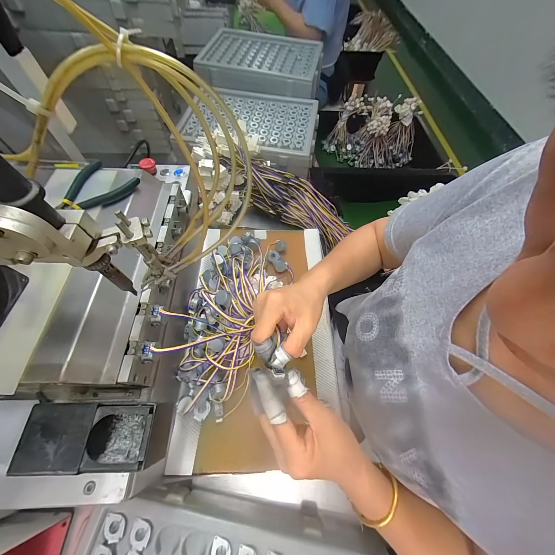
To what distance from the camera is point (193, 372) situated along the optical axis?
378mm

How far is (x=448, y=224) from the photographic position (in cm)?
22.7

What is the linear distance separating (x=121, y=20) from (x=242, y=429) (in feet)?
2.73

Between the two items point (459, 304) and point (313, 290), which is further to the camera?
point (313, 290)

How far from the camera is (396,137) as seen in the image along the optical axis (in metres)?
1.11

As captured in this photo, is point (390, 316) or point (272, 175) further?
point (272, 175)

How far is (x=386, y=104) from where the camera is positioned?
113.3cm

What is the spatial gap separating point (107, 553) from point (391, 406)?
0.41 meters

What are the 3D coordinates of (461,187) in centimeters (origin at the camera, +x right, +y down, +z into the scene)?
(18.3, -8.9, 23.5)

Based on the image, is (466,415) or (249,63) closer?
(466,415)

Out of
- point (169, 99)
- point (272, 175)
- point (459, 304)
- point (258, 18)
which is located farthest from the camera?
point (258, 18)

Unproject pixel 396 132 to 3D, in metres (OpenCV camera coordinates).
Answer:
(0.543, -0.665, 1.086)

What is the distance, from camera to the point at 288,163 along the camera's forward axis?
2.196ft

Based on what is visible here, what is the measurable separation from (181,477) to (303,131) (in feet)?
2.79

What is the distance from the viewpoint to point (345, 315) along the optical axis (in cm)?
47.3

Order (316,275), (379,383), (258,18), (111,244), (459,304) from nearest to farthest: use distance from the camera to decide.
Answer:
(111,244)
(459,304)
(379,383)
(316,275)
(258,18)

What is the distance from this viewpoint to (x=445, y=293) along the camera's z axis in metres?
0.21

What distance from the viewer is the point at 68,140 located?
0.39 metres

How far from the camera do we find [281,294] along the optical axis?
0.24 metres

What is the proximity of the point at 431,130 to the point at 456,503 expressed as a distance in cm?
143.3

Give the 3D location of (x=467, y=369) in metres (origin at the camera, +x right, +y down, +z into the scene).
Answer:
(0.151, 0.073, 0.188)

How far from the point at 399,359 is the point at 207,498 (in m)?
0.37

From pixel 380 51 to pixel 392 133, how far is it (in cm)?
93.9
